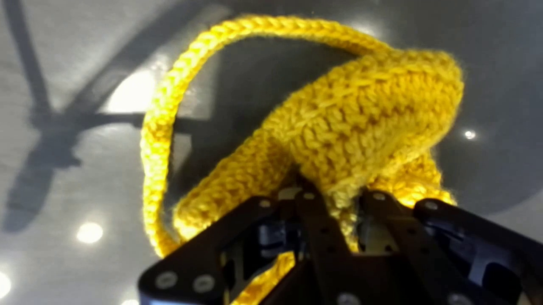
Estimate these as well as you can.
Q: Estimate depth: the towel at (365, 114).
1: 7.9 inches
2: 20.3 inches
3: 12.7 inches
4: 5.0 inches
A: 4
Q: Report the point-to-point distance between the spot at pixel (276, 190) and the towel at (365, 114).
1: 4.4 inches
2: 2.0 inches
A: 2
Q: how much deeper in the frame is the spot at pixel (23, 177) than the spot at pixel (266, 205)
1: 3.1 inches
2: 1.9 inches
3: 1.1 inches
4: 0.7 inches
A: 3
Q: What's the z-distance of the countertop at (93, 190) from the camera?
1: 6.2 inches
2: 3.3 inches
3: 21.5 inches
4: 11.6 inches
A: 1
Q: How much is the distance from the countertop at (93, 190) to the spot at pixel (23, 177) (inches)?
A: 1.2 inches
